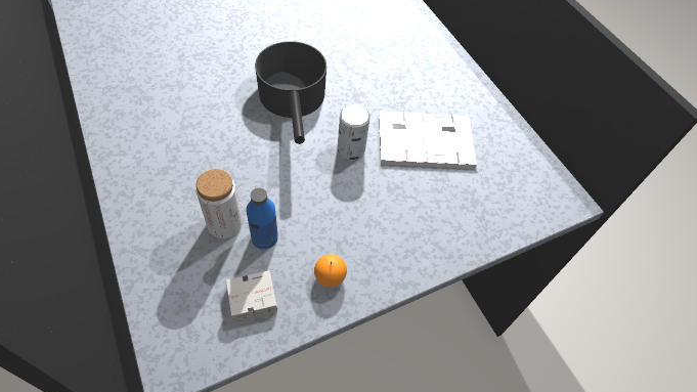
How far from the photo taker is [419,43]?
1.433 metres

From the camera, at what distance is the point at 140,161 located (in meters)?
1.148

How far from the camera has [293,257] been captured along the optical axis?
1040 mm

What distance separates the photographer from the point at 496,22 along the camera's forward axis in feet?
4.159

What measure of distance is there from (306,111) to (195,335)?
576mm

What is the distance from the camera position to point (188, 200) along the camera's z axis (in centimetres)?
110.0

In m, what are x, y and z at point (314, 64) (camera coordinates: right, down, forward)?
(-0.085, -0.332, 1.292)

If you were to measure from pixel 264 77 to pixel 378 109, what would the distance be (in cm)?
29.9

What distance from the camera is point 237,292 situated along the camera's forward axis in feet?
3.153

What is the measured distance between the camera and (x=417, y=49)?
141.8cm

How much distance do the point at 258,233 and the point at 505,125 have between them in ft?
2.240

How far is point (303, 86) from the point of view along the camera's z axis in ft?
4.278

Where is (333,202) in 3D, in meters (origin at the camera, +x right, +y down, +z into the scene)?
(-0.033, 0.013, 1.120)

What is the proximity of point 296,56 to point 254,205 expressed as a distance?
51.7 cm

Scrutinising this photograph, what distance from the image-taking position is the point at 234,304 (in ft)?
3.109

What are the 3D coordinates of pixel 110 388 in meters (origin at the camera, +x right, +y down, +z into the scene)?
(-0.372, 0.300, 0.814)

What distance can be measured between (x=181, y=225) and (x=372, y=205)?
402 mm
